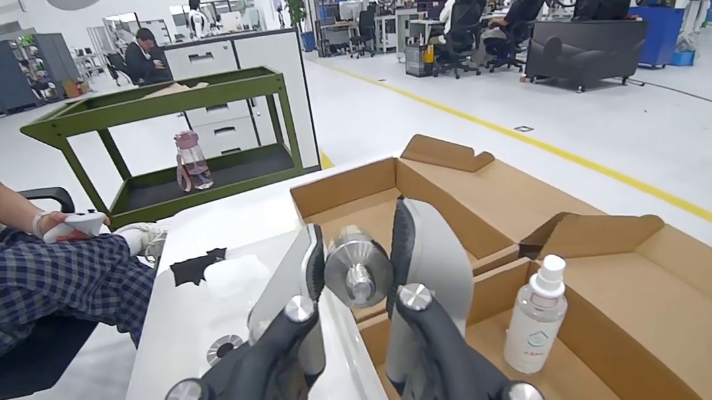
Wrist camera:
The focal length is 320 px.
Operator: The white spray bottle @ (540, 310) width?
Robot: 39 mm.
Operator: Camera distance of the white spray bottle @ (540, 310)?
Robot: 257 mm.
